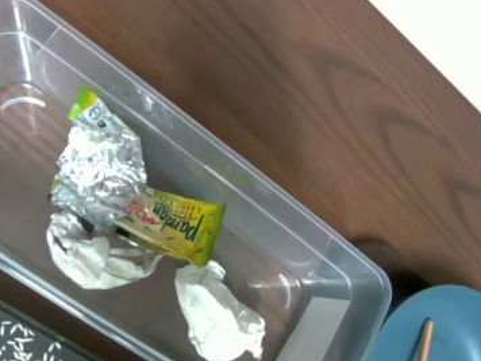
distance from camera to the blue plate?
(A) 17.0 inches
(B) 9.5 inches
A

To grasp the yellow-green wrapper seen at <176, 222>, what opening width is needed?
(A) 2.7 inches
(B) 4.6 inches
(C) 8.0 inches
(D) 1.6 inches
A

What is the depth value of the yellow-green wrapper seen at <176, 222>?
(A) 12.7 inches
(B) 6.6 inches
A

